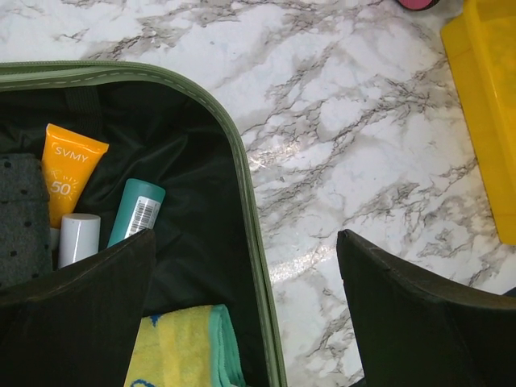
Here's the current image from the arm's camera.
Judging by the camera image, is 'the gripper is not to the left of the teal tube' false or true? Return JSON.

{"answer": "true"}

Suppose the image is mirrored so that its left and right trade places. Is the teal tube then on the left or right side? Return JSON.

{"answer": "right"}

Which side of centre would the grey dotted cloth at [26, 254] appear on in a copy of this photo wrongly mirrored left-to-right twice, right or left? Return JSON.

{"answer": "left"}

